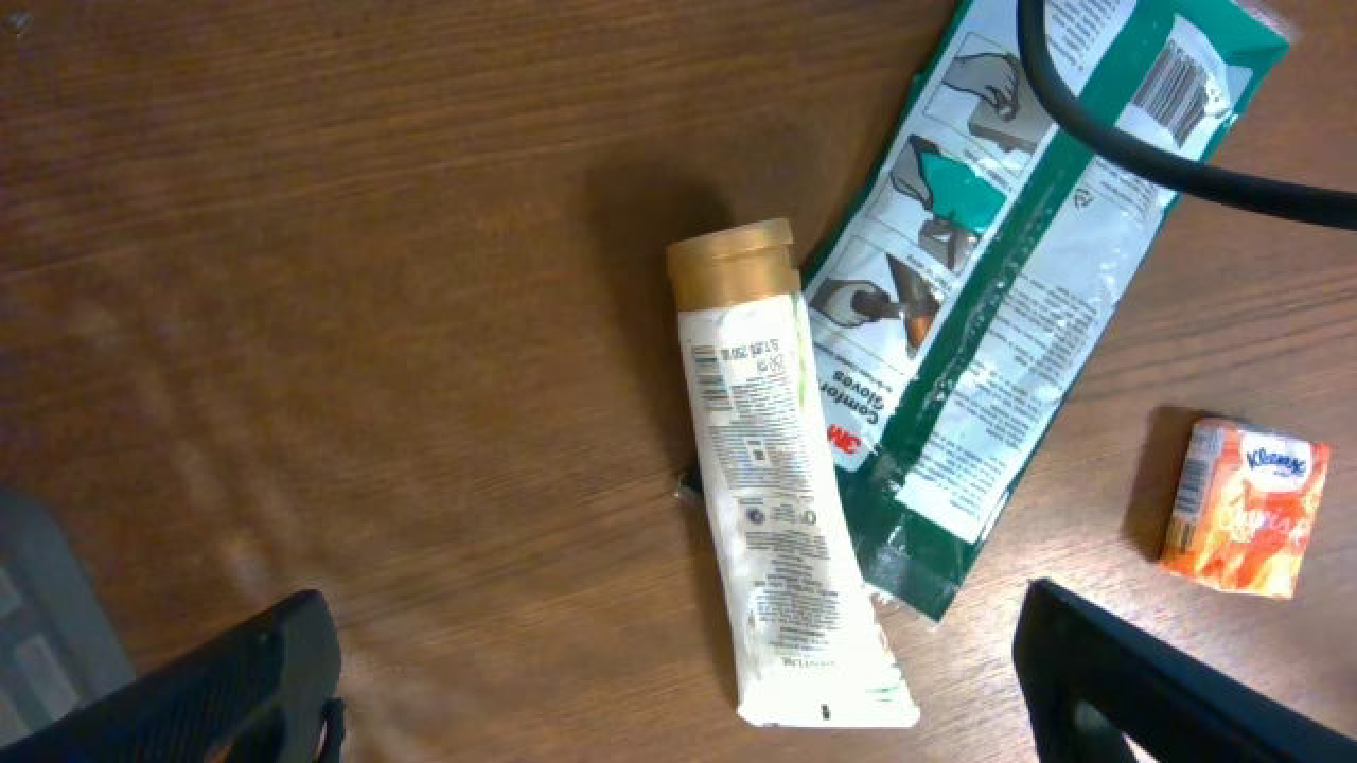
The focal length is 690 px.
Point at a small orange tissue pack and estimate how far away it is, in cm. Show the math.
Location: (1245, 505)
Opposite edges: (1224, 590), (1264, 432)
Size in the image = sqrt((1264 - 1224)^2 + (590 - 432)^2) = 163 px
Actual size ≈ 7.6 cm
Distance = focal length * actual size / size in the image = 690 * 7.6 / 163 = 32.2 cm
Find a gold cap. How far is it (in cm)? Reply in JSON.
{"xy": [734, 265], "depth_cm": 24.0}
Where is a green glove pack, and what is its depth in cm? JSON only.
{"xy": [1018, 276], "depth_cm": 29.6}
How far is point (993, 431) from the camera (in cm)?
30.4
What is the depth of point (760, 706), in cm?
29.4
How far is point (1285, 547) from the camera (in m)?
0.314
